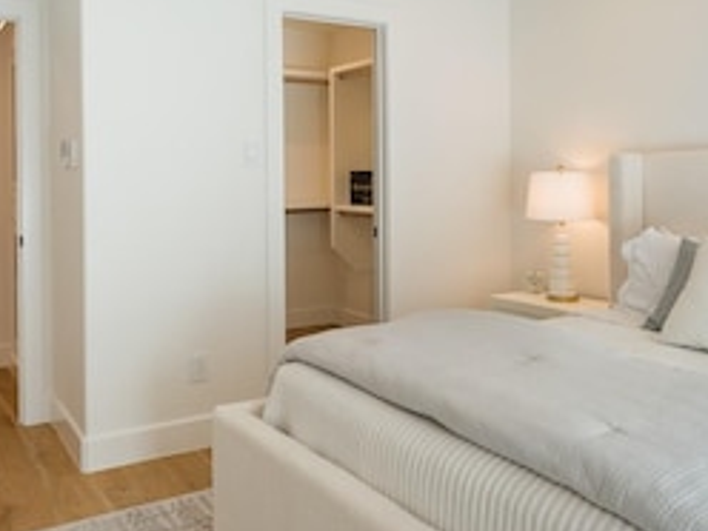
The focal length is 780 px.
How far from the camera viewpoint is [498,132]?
4400mm

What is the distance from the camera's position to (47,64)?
364cm

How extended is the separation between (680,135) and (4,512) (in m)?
3.20

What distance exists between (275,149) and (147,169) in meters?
0.62

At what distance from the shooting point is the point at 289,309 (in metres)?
6.00

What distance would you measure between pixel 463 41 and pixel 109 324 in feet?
7.85

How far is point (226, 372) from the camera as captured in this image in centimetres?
363

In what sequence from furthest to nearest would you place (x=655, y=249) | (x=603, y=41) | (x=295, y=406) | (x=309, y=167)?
1. (x=309, y=167)
2. (x=603, y=41)
3. (x=655, y=249)
4. (x=295, y=406)

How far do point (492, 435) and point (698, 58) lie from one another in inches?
97.2

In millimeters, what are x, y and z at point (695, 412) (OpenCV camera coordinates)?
(716, 299, 1679)

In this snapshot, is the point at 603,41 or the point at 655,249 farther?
the point at 603,41

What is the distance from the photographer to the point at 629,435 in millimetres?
1569

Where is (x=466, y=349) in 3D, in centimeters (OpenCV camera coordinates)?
(31, 22, 220)

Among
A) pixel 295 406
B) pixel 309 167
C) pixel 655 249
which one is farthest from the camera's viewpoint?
pixel 309 167

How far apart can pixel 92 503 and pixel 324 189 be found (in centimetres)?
343

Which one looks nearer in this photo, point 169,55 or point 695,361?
point 695,361

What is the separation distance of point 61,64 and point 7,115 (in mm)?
1492

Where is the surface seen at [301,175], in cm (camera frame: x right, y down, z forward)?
(-41, -71, 595)

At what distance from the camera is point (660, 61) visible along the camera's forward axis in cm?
357

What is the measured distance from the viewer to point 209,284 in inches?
140

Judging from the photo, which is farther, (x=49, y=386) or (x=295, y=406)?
(x=49, y=386)

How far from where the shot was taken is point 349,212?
5.70 metres

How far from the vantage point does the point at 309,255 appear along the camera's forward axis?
607cm
